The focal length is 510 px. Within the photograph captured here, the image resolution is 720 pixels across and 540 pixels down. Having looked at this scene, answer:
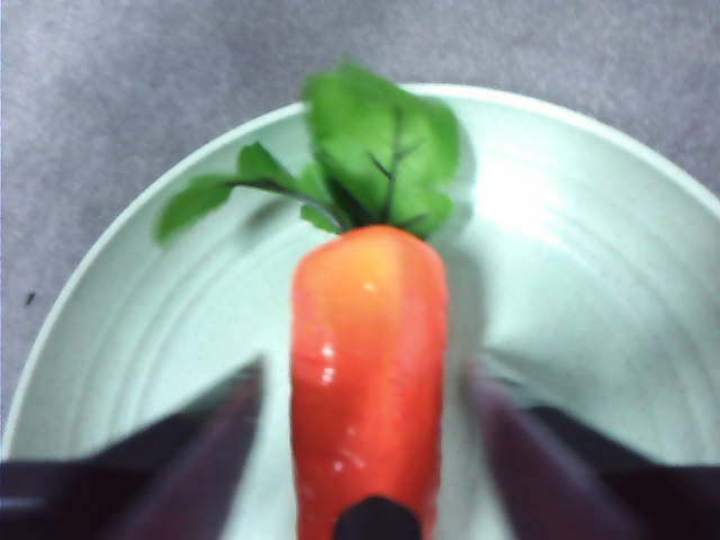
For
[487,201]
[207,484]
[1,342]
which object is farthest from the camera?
[1,342]

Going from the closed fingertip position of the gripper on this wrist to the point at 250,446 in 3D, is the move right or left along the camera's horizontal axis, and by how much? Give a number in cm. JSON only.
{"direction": "left", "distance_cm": 2.7}

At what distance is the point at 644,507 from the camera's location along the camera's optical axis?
0.065 m

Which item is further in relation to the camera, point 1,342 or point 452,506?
point 1,342

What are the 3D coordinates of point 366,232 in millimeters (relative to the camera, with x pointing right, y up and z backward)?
(-1, 9, -120)

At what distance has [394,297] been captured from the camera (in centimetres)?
11.1

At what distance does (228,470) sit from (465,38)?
15.0 cm

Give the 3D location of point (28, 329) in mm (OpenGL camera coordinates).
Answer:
(-118, -21, -177)

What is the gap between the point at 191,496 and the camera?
86mm

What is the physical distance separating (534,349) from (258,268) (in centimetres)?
8.8

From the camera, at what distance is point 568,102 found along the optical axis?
158 millimetres

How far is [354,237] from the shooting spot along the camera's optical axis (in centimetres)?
11.9

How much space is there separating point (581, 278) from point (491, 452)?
5.7 cm

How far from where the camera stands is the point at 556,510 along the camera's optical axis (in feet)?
0.284

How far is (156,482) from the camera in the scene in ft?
0.245

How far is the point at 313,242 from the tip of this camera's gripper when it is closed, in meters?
0.047

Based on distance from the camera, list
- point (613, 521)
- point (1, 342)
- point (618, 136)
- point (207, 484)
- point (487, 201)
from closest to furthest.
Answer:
1. point (613, 521)
2. point (207, 484)
3. point (618, 136)
4. point (487, 201)
5. point (1, 342)

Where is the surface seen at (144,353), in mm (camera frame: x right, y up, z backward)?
(-72, -28, -164)

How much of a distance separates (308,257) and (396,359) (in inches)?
1.33

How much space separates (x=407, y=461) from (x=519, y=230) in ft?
0.247

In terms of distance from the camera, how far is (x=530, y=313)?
0.466 feet

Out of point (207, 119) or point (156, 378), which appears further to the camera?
point (207, 119)

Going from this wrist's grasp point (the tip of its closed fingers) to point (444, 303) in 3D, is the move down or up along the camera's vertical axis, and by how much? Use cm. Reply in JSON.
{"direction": "up", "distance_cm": 1.7}

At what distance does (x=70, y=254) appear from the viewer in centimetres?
18.1

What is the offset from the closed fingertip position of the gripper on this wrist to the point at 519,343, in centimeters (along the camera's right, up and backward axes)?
(4.2, 0.5, -0.7)

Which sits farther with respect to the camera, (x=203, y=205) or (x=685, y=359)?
(x=203, y=205)

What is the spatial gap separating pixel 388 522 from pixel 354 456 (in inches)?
0.61
